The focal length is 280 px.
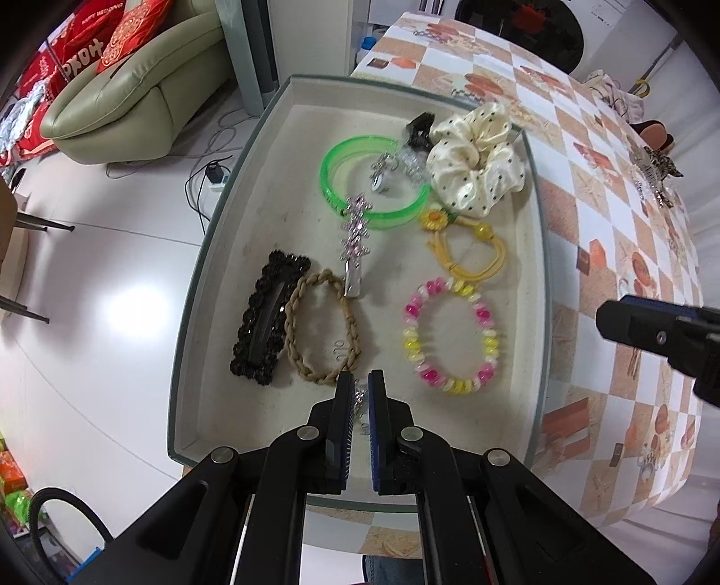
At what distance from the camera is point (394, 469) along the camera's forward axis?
69 millimetres

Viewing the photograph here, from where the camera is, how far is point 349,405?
9.4 centimetres

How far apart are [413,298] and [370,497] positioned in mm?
120

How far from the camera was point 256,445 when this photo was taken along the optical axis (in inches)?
5.68

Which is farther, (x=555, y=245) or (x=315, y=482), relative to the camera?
(x=555, y=245)

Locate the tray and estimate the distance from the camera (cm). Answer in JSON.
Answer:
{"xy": [180, 360], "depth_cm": 12.3}

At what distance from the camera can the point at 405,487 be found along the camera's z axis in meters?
0.066

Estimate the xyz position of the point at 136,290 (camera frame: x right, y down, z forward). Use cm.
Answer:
(-75.5, -5.8, 69.6)

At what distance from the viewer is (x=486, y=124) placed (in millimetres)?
161

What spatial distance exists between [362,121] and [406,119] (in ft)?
0.133

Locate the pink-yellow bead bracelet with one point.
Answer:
(450, 333)

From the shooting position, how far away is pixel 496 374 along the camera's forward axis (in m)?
0.166

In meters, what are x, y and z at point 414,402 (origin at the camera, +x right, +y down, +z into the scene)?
(0.031, 0.057, 0.158)

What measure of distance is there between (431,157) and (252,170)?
128 millimetres

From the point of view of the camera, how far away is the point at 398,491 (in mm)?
66

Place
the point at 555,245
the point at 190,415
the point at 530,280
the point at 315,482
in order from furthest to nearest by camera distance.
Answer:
the point at 555,245
the point at 530,280
the point at 190,415
the point at 315,482

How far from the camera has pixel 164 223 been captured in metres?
0.742

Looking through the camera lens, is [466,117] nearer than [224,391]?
No

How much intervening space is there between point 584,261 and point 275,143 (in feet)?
0.957
